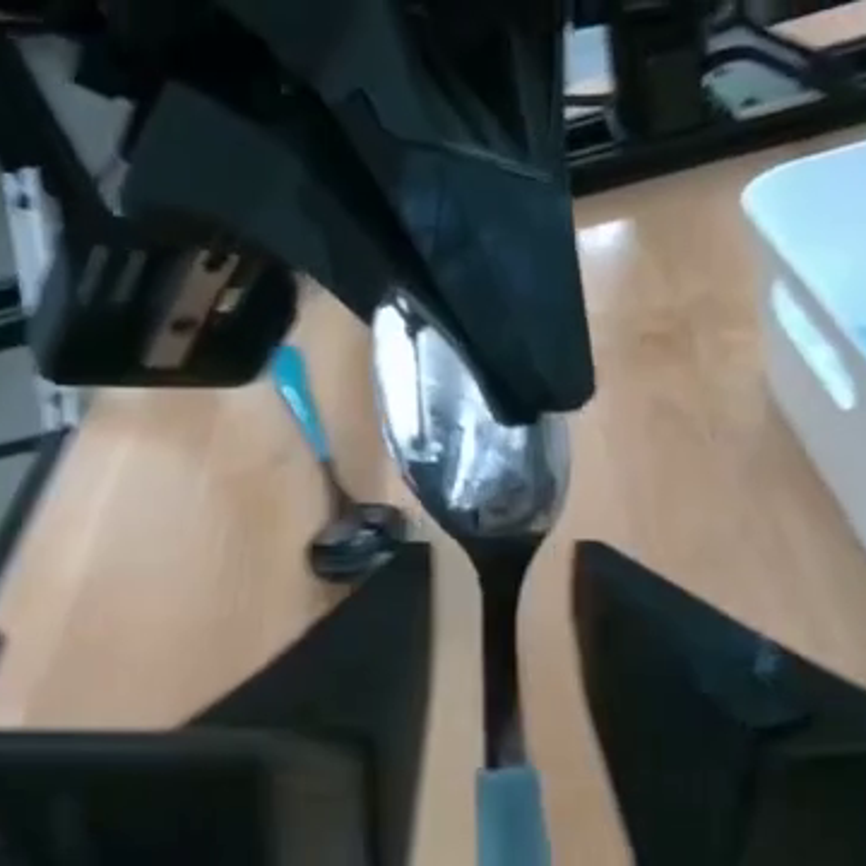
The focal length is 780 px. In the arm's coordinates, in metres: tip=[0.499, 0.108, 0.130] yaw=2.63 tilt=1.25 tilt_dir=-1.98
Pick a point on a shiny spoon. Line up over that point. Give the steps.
Shiny spoon: at (475, 458)
Spot straight below the gripper: (501, 567)
Offset right in the picture ~ 0.002 m
Offset up in the picture ~ 0.005 m
Picture right, in the arm's axes = (cos(yaw), sin(yaw)) = (cos(2.63), sin(2.63)) = (-0.872, 0.490)
Picture up, in the arm's axes = (-sin(yaw), cos(yaw)) = (-0.490, -0.872)
Move = offset right * picture right + offset up * picture up = 0.002 * (-0.872, 0.490) + 0.005 * (-0.490, -0.872) = (-0.004, -0.003) m
Goal = tip + move = (0.499, 0.108) + (-0.004, -0.003) = (0.495, 0.105) m
Length of the move = sqrt((-0.004)**2 + (-0.003)**2) = 0.005 m
Lined up before the move (within 0.02 m)? 0.005 < 0.02, so yes
